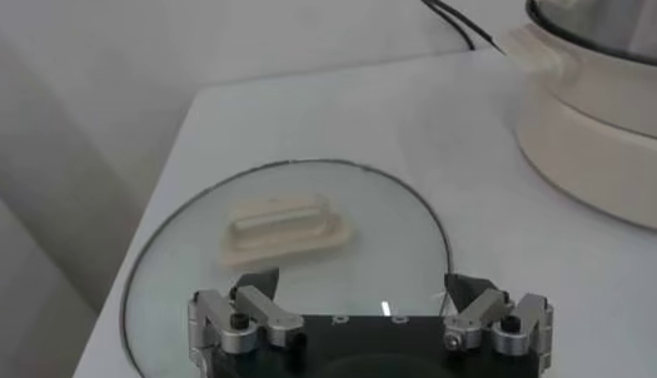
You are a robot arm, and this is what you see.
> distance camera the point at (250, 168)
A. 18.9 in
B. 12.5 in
A. 18.9 in
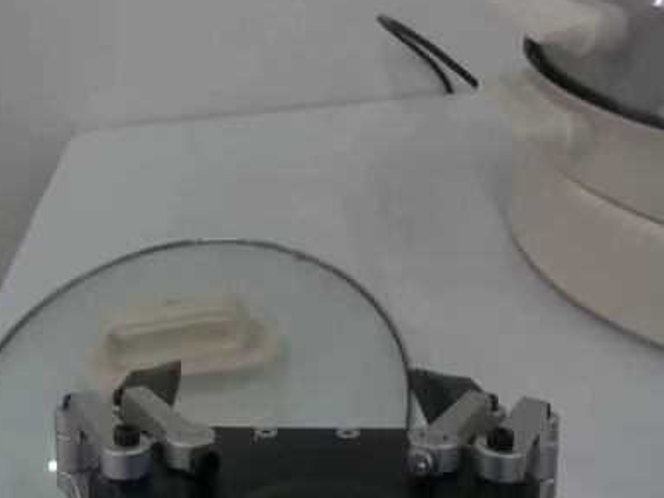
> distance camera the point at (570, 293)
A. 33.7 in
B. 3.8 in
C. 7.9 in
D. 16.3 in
D. 16.3 in
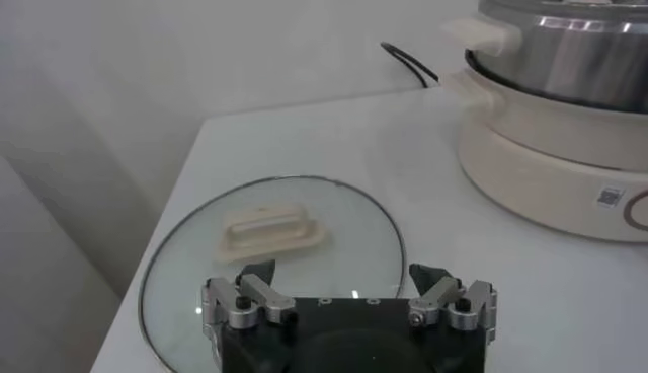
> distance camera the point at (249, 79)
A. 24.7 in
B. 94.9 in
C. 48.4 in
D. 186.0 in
A. 24.7 in
